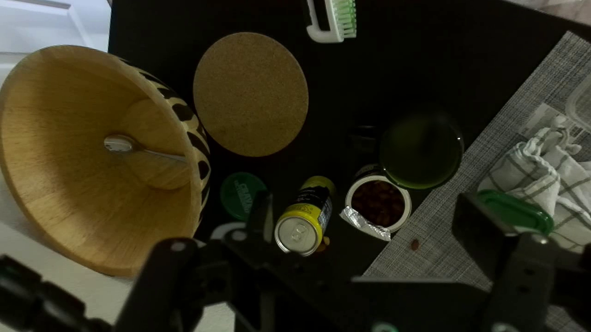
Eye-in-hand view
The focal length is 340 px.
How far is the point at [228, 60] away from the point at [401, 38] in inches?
10
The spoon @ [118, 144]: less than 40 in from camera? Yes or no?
Yes
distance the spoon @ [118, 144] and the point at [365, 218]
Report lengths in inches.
17
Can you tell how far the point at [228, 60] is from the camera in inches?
20
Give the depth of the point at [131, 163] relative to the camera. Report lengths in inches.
23
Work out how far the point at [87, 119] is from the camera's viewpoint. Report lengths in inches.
21
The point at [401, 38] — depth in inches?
17
